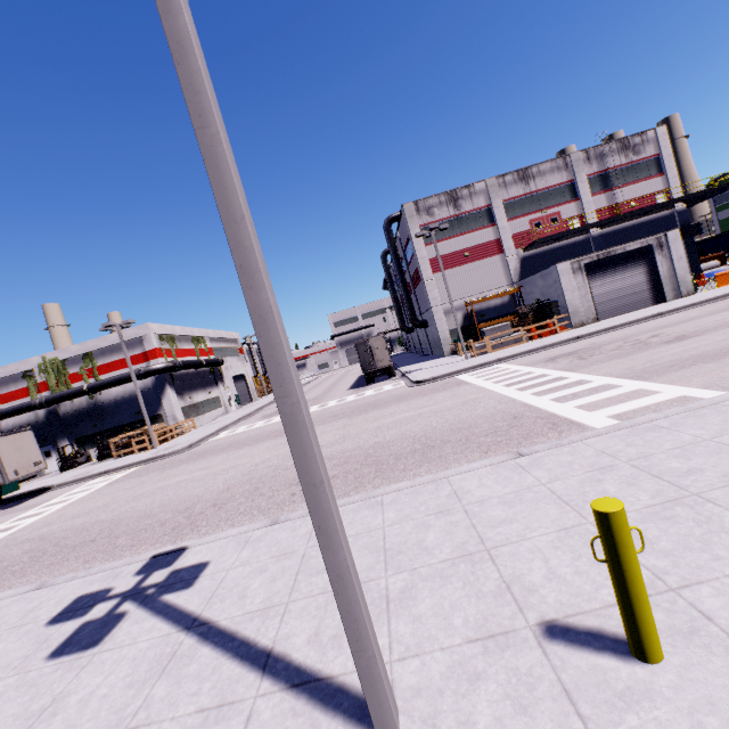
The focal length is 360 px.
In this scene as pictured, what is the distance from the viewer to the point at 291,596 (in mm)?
4742

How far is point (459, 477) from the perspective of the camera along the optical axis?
22.5ft

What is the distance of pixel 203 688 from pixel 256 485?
770 cm

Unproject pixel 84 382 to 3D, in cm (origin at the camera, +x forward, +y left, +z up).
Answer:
(3488, 2676, -169)

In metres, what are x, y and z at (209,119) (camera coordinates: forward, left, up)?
(2.54, 1.08, 1.71)

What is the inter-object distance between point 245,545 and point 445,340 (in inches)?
1194

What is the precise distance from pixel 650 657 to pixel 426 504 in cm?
368

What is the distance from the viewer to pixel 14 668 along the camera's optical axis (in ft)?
16.2

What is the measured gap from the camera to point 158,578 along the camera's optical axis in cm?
633

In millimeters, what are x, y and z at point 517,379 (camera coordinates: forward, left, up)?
(15695, -6597, -662)

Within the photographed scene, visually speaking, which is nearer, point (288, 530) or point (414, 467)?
point (288, 530)

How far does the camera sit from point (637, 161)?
33750mm

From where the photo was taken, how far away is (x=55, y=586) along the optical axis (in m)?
7.29

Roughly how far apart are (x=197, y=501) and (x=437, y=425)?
7.96 meters

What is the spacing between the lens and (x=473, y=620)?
354 cm

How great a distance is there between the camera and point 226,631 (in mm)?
4418

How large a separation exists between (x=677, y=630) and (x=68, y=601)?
8698 mm

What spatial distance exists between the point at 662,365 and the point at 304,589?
12542 millimetres

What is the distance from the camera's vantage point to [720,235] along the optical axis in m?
68.3

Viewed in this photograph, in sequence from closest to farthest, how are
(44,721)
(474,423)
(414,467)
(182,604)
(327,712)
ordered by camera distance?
(327,712), (44,721), (182,604), (414,467), (474,423)

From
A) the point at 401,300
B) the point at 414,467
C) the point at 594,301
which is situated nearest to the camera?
the point at 414,467

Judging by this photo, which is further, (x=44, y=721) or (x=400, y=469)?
(x=400, y=469)
